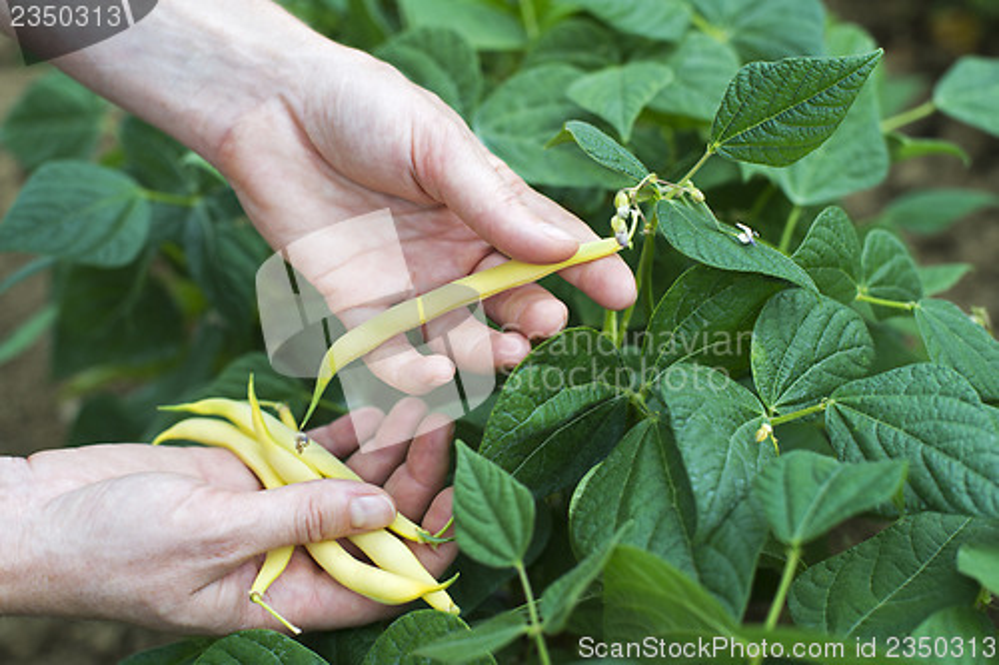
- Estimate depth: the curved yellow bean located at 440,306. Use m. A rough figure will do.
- Looking through the camera, the curved yellow bean located at 440,306 is about 0.46 m away.
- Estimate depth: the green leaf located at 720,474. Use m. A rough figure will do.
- Looking through the camera, the green leaf located at 720,474 is about 0.40 m away.
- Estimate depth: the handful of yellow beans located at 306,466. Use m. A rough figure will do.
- Looking through the camera, the handful of yellow beans located at 306,466 is about 0.47 m away.
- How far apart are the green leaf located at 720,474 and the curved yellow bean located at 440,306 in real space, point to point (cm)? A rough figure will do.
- A straight line from the green leaf located at 720,474 to the curved yellow bean located at 440,306 would be 12 cm long.
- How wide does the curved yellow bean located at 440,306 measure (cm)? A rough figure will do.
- Width-wise, the curved yellow bean located at 440,306 comes in at 1 cm.
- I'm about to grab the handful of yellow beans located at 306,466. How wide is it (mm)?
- The handful of yellow beans located at 306,466 is roughly 59 mm across.
